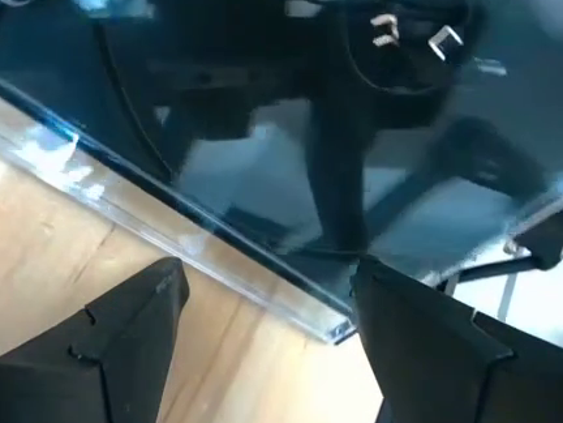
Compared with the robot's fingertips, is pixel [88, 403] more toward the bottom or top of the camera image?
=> Pixel [88, 403] is nearer the bottom of the camera image than the robot's fingertips.
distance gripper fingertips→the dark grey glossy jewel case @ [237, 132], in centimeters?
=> About 4.0 cm straight-line.
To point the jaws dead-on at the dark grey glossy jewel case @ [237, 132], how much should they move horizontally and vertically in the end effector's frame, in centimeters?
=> You'd move 0.7 cm left and 3.3 cm up.
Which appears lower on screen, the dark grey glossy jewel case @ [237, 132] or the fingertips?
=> The fingertips are lower in the photo.
